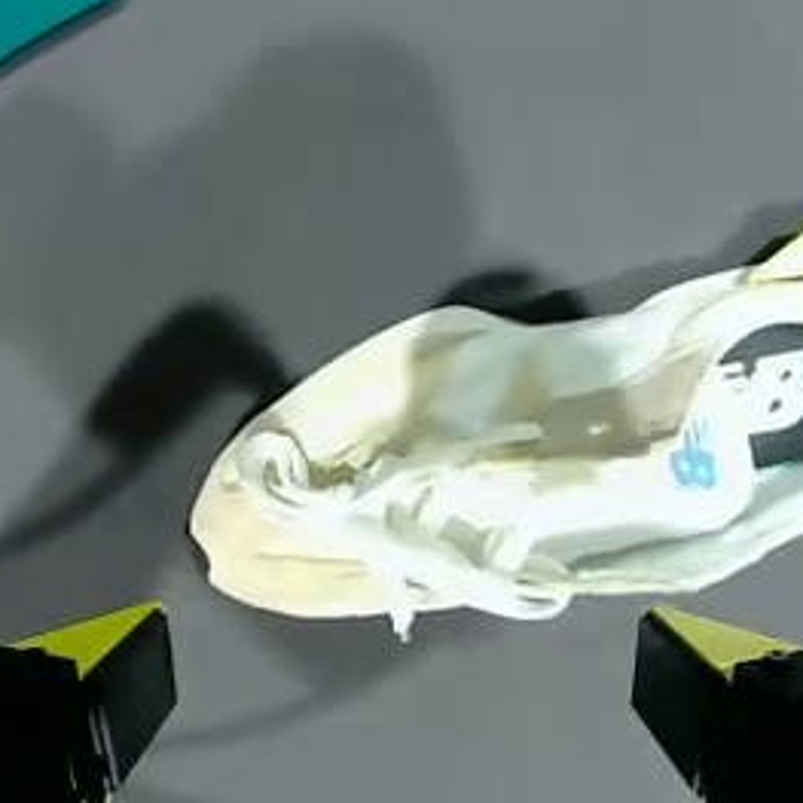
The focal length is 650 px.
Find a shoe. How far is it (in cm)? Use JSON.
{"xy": [477, 462], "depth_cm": 19.0}
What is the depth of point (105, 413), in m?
0.29
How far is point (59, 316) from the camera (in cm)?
28.5
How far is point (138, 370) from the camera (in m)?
0.29
